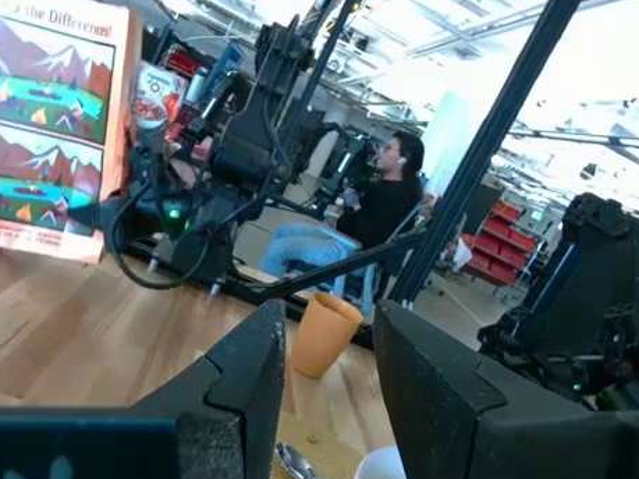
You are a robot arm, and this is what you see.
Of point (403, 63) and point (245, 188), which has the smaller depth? point (245, 188)
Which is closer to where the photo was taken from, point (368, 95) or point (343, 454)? point (343, 454)
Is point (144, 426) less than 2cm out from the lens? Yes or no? No.
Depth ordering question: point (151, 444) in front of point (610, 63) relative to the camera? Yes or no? Yes.
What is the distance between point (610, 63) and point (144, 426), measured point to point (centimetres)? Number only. 532.6
